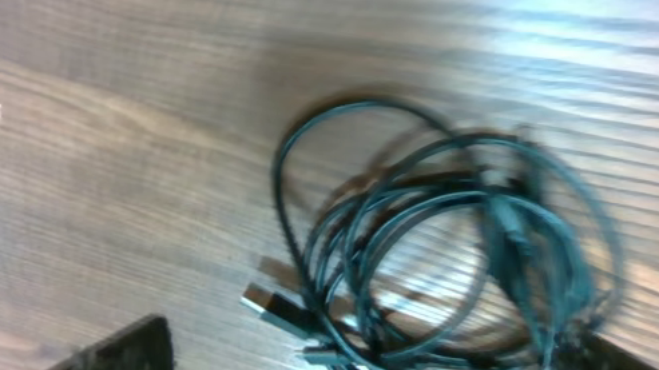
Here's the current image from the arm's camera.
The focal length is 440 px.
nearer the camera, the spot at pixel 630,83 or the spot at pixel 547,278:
The spot at pixel 630,83.
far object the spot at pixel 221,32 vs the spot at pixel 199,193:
The spot at pixel 199,193.
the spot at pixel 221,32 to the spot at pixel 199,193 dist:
3 inches.
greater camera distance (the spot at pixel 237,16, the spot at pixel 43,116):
The spot at pixel 43,116.
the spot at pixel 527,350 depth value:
8 inches.
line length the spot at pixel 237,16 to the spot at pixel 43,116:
4 inches.
